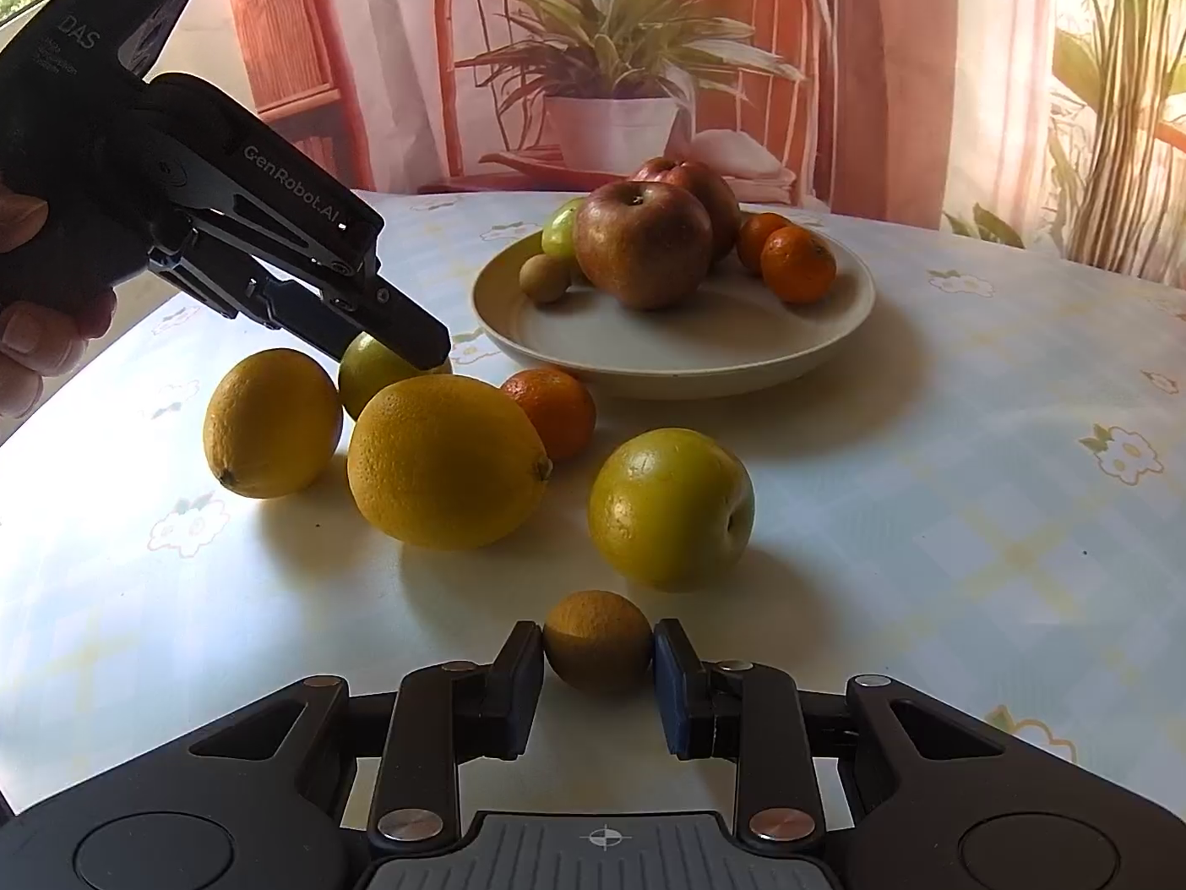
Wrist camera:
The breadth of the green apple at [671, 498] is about 5 centimetres.
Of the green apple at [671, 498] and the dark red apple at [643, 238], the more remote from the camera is the dark red apple.
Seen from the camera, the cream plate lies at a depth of 29 centimetres.
